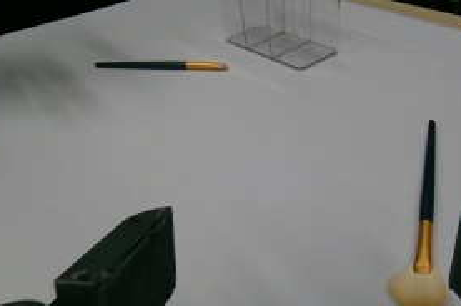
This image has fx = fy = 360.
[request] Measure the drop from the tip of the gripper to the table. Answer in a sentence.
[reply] To bring its tips level with the table, the hand must descend 8.0 centimeters.
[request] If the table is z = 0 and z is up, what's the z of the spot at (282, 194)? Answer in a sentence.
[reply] Relative to the table, the height of the spot at (282, 194) is 0.0 centimeters.
